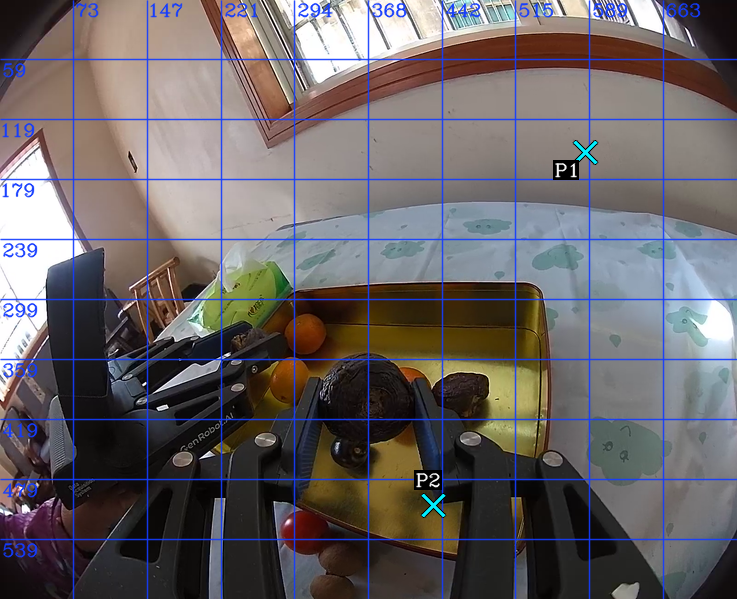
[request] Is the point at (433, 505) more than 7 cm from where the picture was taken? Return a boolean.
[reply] true
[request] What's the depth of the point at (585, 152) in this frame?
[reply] 31.9 cm
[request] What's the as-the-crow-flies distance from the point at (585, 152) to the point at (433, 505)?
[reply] 54.8 cm
